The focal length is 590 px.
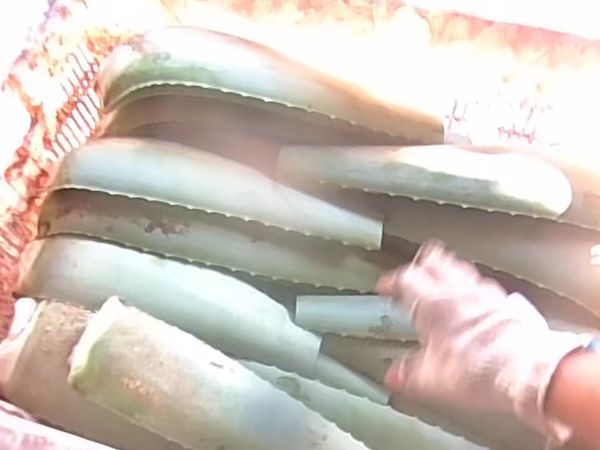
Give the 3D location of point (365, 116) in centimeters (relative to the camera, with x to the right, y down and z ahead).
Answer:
(6.9, -11.5, 62.0)

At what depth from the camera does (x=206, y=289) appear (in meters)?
0.571

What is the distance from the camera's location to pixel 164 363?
1.600 feet

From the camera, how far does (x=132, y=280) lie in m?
0.557

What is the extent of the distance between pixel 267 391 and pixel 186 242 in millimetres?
171

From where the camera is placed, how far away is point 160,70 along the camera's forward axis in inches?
23.04

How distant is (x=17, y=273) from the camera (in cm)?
61.5

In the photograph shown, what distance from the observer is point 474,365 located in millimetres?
395

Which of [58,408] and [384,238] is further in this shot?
[384,238]

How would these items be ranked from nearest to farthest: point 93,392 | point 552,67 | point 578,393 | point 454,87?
point 578,393 < point 93,392 < point 552,67 < point 454,87

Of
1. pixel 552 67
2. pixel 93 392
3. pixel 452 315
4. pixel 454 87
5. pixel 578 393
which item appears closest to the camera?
pixel 578 393

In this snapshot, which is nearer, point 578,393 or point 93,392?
point 578,393

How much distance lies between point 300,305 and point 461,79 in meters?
0.295

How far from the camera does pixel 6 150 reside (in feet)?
1.885

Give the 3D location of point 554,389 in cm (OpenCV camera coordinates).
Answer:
(15.6, 10.0, 35.9)

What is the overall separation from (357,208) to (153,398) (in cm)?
26.6

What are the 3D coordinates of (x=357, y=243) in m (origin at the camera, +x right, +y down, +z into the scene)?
(0.057, 0.018, 0.587)

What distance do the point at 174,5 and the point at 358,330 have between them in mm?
399

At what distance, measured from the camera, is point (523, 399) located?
37.0 cm

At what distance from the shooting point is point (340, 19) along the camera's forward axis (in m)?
0.603

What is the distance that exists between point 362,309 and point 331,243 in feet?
0.243

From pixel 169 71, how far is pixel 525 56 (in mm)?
348
